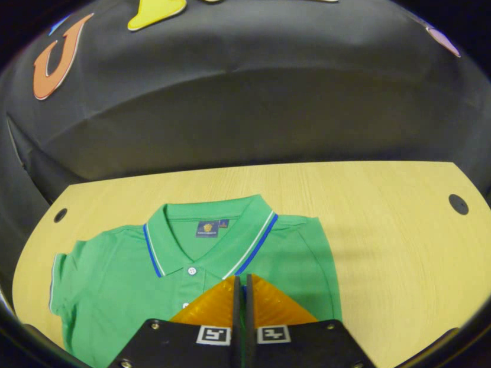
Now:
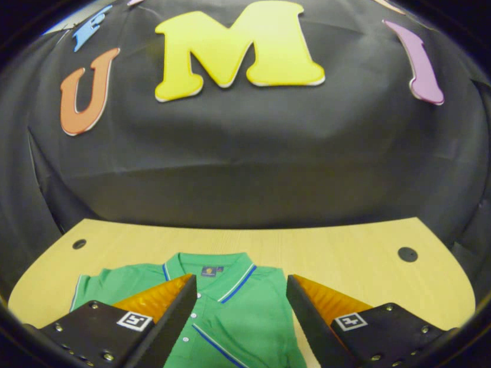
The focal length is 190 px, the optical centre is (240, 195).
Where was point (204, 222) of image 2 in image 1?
[200, 162]
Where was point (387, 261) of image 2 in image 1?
[441, 210]
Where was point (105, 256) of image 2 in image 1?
[82, 224]
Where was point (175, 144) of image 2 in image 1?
[152, 65]
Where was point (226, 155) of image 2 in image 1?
[221, 64]
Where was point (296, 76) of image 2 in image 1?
out of view
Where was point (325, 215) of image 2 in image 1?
[357, 148]
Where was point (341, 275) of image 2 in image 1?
[395, 226]
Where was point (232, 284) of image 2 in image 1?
[245, 245]
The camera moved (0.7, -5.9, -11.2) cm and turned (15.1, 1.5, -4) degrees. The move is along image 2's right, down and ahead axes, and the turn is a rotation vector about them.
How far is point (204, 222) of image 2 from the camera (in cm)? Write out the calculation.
In image 1: (200, 162)
Lens distortion: too large to triangulate
Depth by eye ≈ 46.3 cm
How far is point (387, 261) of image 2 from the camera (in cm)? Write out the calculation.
In image 1: (441, 210)
Lens distortion: too large to triangulate
Depth by eye ≈ 27.2 cm
